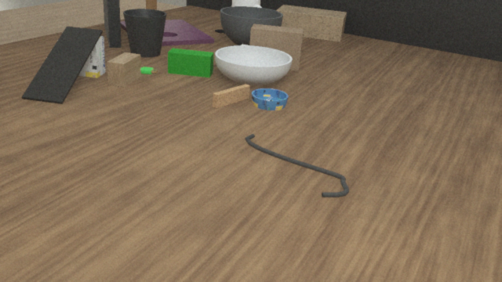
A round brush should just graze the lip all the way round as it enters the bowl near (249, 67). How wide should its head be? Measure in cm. 14
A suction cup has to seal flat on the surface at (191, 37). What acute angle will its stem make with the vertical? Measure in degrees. 2
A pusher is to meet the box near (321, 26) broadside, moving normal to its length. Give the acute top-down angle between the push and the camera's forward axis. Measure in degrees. 14
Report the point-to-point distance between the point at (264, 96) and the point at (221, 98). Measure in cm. 9
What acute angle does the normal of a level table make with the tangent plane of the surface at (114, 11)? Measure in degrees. 0
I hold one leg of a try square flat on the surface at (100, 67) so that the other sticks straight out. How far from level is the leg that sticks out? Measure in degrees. 1
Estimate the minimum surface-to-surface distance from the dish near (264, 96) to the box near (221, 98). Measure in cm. 1
